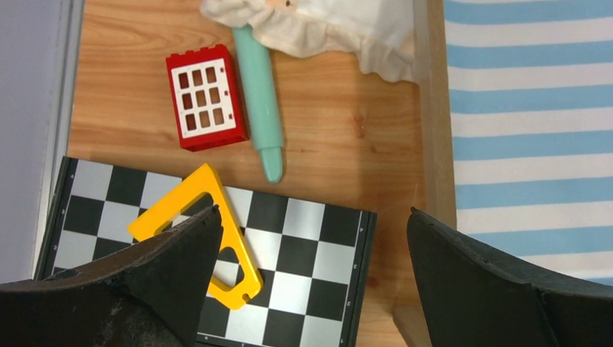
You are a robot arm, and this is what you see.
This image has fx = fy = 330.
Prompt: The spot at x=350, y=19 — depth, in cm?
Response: 31.7 centimetres

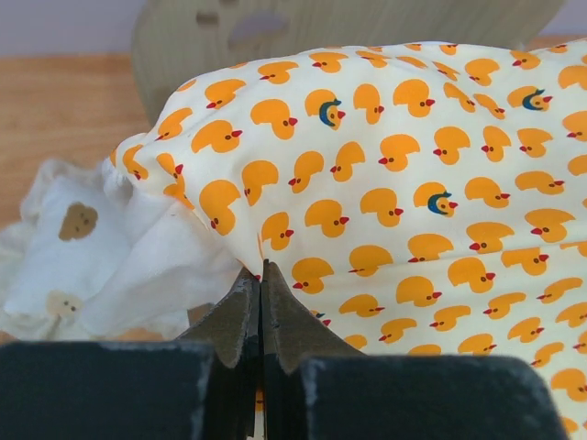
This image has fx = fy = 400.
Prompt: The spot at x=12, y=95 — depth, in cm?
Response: 44.2 centimetres

